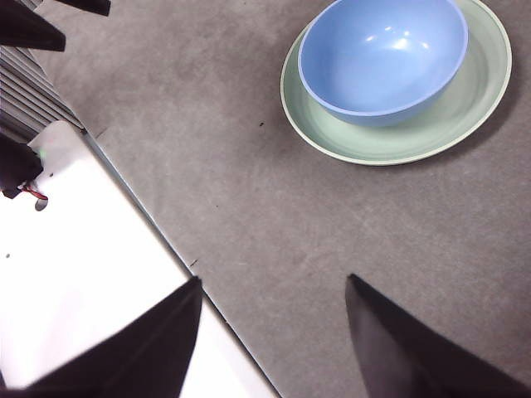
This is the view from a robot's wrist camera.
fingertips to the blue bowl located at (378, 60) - 309 millimeters
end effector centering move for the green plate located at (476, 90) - right by 177 millimeters, then up by 41 millimeters
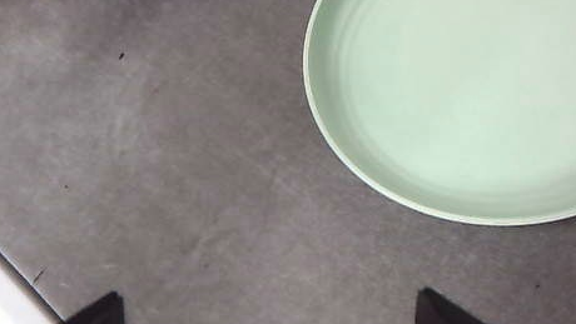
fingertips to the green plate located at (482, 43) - 249 millimeters
